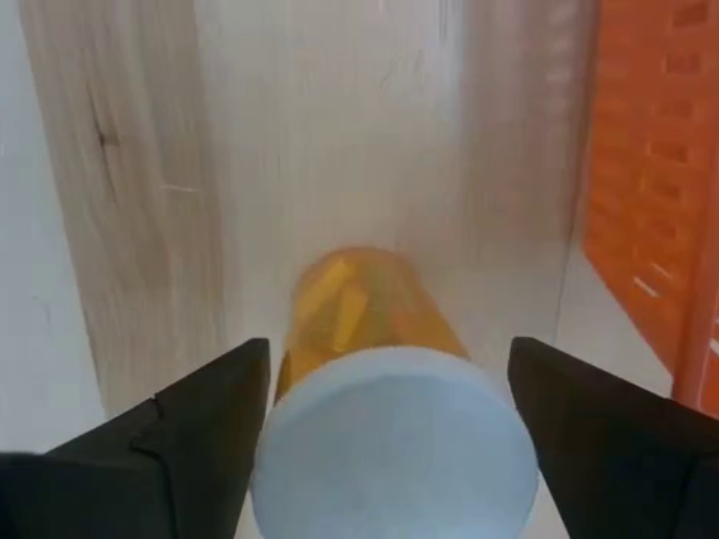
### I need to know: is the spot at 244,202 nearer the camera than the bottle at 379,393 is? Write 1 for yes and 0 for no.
0

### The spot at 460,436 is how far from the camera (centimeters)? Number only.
7.0

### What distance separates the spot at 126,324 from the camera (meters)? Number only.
0.131

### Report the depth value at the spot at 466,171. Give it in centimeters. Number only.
12.5

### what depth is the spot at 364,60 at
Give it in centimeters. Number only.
11.4

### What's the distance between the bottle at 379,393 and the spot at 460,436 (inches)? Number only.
0.5

